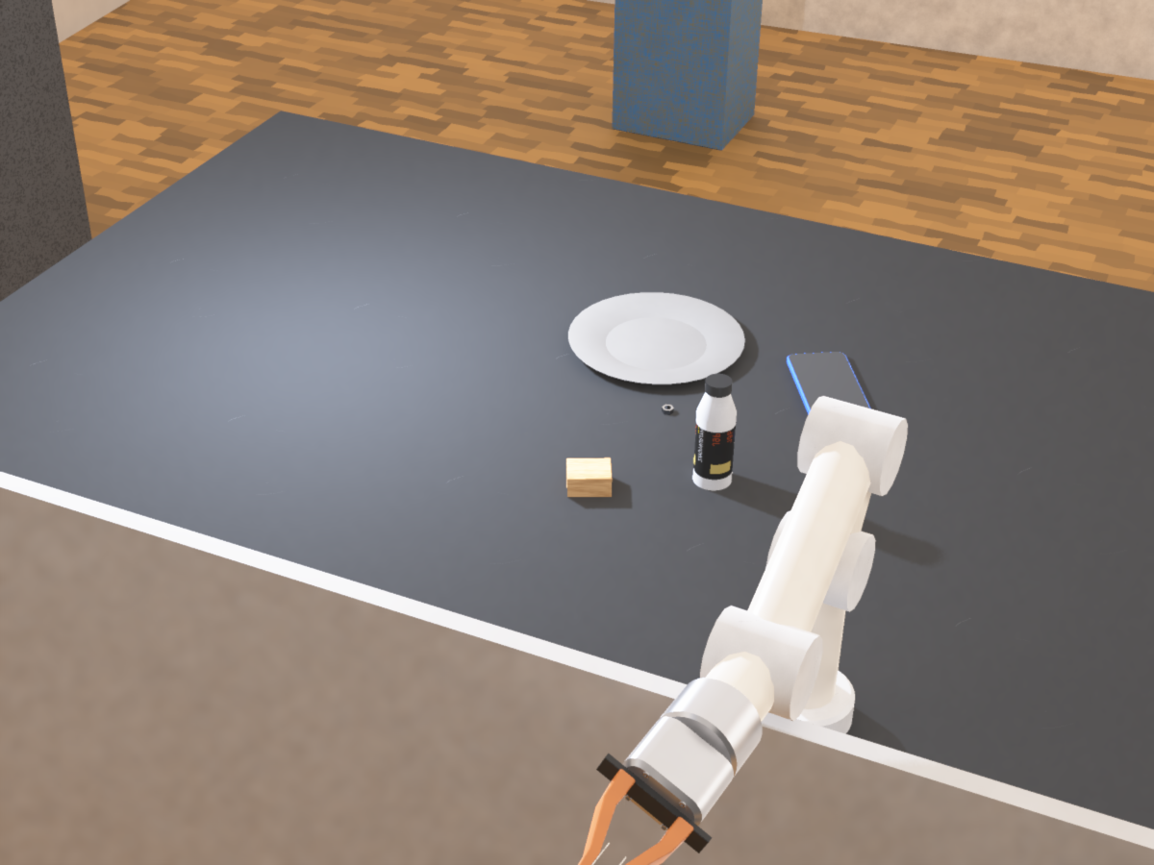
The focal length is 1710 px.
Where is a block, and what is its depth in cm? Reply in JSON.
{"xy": [589, 478], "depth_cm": 194.0}
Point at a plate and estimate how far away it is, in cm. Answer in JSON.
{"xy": [656, 337], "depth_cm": 223.7}
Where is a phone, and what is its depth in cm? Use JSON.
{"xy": [825, 378], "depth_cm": 215.2}
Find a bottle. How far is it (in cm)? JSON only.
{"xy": [714, 434], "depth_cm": 192.4}
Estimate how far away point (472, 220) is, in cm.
251.3
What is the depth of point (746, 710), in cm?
131.2
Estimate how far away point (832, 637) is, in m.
1.577
